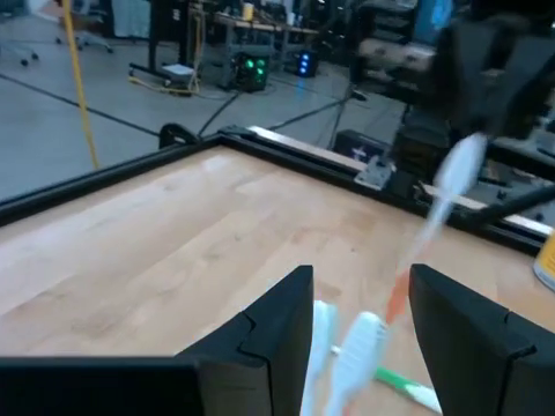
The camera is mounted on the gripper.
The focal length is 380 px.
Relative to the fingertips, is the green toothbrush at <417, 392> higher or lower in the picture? Lower
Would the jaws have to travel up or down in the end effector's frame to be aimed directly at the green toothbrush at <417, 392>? Down
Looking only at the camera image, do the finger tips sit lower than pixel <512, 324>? No
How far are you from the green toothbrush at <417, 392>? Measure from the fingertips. Roughly 10.4 inches
